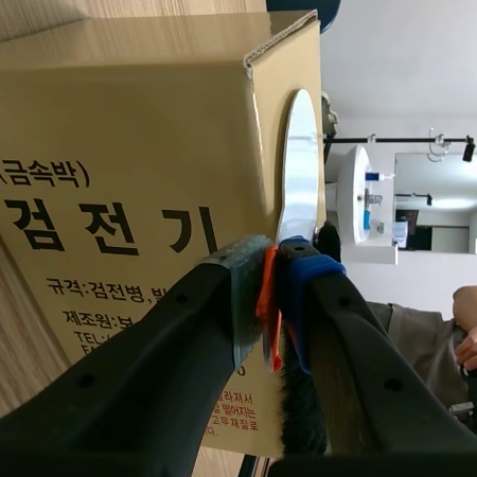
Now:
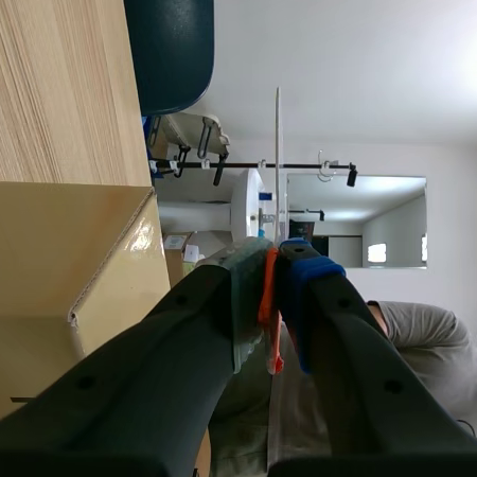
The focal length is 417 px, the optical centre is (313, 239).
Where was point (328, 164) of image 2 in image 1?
[442, 138]
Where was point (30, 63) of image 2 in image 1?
out of view
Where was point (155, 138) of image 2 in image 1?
hidden
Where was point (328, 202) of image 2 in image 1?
[435, 188]
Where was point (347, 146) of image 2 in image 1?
[462, 123]
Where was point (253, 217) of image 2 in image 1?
[359, 198]
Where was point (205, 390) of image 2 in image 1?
on the gripper
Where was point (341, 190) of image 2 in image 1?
[452, 173]
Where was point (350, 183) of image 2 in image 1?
[466, 158]
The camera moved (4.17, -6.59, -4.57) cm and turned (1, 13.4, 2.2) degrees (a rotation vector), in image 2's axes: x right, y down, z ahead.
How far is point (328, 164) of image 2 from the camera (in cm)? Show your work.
Match in image 1: (442, 138)
Lens distortion: small
With the camera's turn undone = (442, 138) rotated by (-1, -13.4, -2.2) degrees = (337, 147)
Parallax in y = 147 - 164 = -17 px
Pixels from centre = 147 - 239 = -92 px
Depth = (focal length · move down - pixels from centre · move ahead) / parallax = (417 · (-6.59) - (-92) · (-4.57)) / (-17) = (-2748.03 - 420.44) / (-17) = -3168.47 / (-17) = 186.4 cm
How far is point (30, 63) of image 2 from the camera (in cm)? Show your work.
Match in image 1: out of view, so can't triangulate
Depth by eye ≈ 27.5 cm
